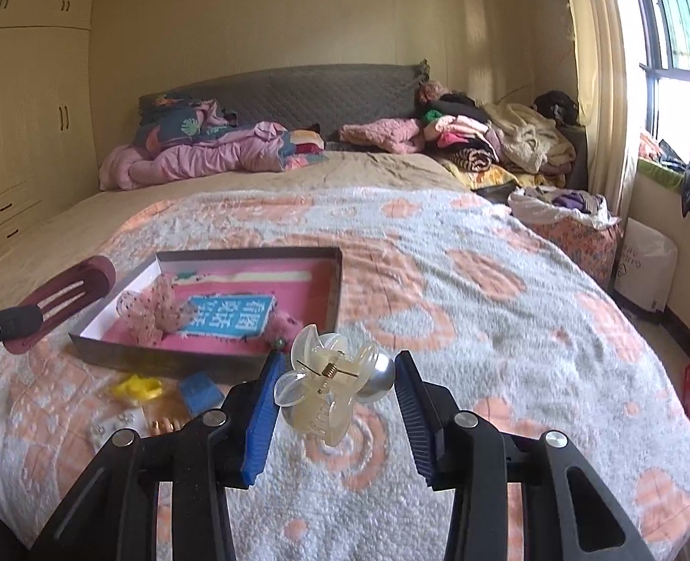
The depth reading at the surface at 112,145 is 2.13 m.
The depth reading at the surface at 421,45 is 1.81 m.
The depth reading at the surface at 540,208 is 1.15 m.
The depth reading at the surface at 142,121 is 1.48 m.
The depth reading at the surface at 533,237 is 0.54 m.
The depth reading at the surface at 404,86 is 1.82 m.
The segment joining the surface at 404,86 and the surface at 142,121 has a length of 1.72 m.
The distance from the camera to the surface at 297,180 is 1.06 m.
